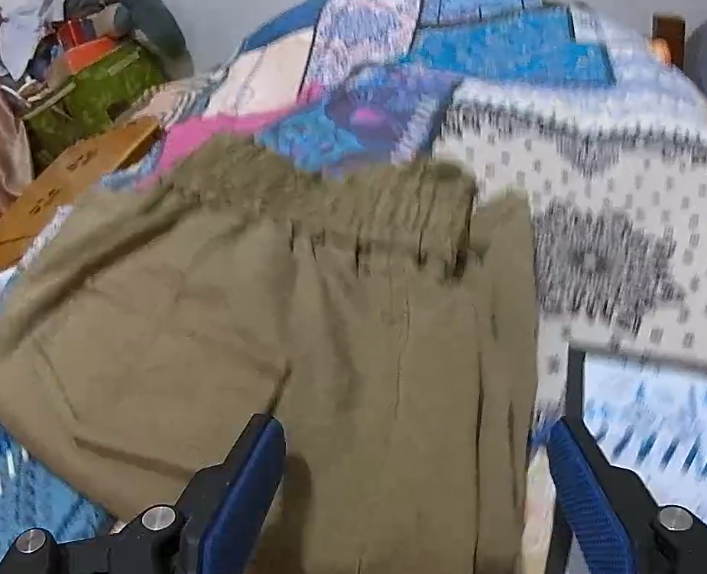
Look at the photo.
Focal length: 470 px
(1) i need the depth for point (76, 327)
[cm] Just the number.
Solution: 17.0
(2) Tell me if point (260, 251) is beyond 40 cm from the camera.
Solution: no
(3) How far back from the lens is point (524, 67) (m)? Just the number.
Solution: 0.432
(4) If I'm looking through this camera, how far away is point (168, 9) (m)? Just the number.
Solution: 1.444
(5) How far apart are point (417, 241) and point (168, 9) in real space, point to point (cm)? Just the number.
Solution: 177.9
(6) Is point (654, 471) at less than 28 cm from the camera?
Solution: yes
